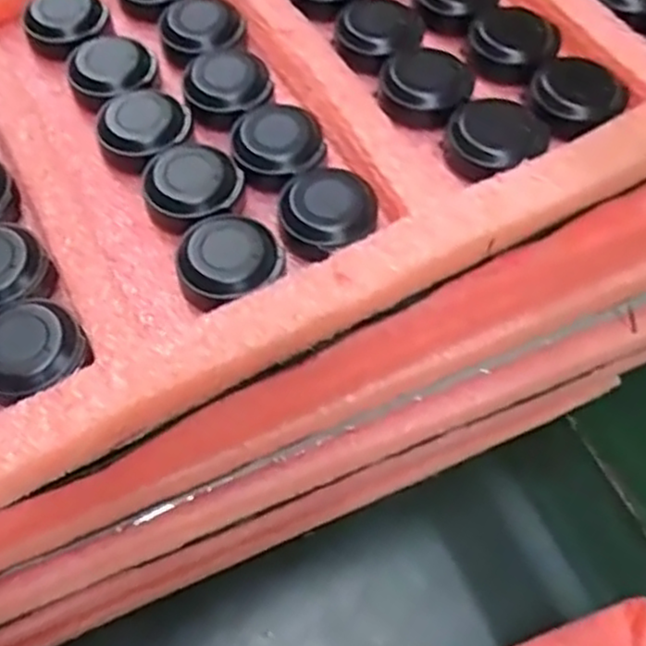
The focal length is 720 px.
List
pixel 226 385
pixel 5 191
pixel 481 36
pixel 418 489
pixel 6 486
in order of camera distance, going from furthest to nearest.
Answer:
pixel 418 489 → pixel 481 36 → pixel 5 191 → pixel 226 385 → pixel 6 486

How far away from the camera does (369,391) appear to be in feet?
0.814

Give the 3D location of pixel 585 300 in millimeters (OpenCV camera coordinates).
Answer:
(96, -8, 271)

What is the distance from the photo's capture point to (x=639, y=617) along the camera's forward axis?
350 millimetres

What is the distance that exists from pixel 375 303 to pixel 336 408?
0.178ft

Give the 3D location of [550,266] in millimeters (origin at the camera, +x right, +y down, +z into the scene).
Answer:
(75, -19, 243)

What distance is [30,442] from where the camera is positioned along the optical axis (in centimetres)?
16.9

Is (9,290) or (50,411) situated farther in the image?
(9,290)

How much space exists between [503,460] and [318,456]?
0.594ft

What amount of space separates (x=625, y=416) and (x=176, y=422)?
304 millimetres

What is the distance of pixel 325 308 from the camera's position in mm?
192

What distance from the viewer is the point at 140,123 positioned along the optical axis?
0.228 metres

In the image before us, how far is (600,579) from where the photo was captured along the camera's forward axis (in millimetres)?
397

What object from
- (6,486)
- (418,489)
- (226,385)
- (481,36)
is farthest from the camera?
(418,489)

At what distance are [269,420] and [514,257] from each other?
93 mm

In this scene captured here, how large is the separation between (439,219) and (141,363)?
0.303ft

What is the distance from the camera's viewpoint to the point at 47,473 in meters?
0.179

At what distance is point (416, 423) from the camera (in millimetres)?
282

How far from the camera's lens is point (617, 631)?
0.346 m

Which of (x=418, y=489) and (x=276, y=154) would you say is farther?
(x=418, y=489)

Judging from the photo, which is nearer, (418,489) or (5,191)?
(5,191)

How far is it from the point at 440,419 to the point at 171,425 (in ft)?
0.412

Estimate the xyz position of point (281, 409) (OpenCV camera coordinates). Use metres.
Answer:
(-0.013, 0.027, 0.227)
